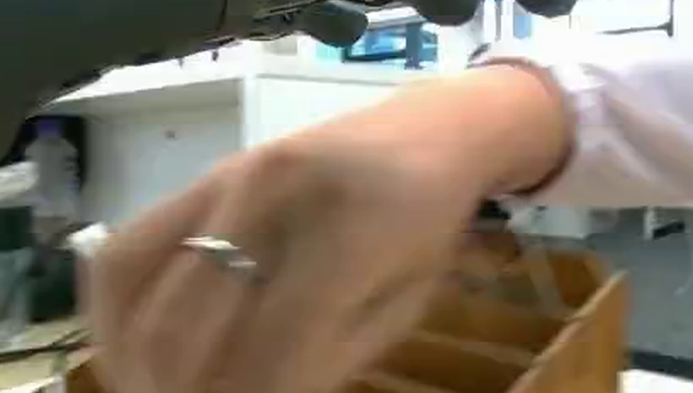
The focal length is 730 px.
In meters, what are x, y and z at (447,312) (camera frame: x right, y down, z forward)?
(0.038, 0.042, 0.266)

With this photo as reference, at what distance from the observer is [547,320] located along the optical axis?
0.782 feet

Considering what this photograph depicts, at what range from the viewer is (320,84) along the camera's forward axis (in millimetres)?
585

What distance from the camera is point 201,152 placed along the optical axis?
34.71 inches

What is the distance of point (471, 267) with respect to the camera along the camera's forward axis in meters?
0.254

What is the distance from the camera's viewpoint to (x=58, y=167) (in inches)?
42.36

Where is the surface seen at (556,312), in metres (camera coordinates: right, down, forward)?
(0.071, 0.039, 0.240)

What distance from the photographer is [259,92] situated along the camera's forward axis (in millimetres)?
552

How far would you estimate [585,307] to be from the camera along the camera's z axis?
0.792 feet

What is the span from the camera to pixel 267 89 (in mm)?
556

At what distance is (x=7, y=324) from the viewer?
713mm
